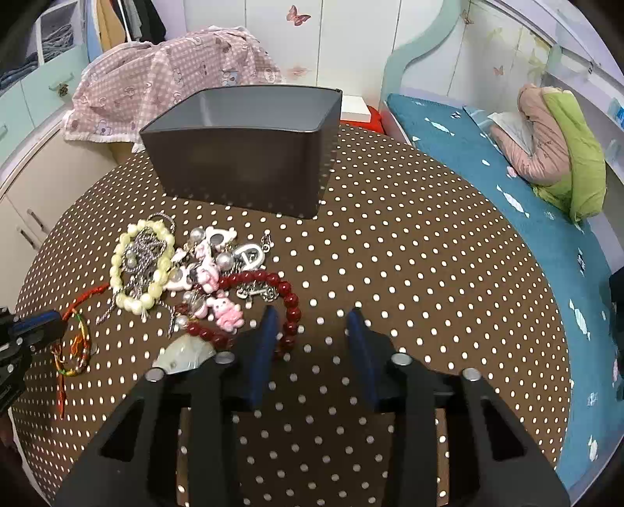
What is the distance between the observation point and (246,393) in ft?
0.201

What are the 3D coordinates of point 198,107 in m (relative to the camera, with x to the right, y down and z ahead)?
(-0.114, -0.148, 0.192)

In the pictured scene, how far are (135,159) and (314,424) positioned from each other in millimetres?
341

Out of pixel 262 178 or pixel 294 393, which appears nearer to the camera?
pixel 294 393

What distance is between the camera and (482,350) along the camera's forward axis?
114 millimetres

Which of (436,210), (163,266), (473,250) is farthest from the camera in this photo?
(436,210)

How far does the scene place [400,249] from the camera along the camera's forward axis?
0.158 meters

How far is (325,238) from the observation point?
16.2 centimetres

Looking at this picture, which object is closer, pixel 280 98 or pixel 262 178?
pixel 262 178

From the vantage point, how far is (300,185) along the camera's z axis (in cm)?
14.7

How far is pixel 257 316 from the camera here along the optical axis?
13.0cm

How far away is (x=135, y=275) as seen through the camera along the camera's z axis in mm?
134

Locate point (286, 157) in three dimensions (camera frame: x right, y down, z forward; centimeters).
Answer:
(-1.4, -5.6, 13.1)

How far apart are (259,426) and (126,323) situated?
0.353 ft

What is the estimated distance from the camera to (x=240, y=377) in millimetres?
68

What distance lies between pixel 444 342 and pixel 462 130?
1.258m

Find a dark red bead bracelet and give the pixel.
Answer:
(289,304)

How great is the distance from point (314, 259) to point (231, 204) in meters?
0.081

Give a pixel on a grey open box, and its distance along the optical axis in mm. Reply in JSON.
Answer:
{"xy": [242, 164], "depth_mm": 142}

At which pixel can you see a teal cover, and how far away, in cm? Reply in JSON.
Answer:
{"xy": [507, 203], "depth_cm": 63.1}
